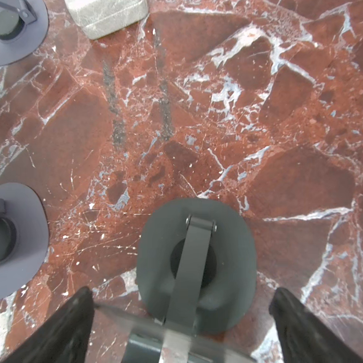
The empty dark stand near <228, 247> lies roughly 6.2cm from the fingertips.
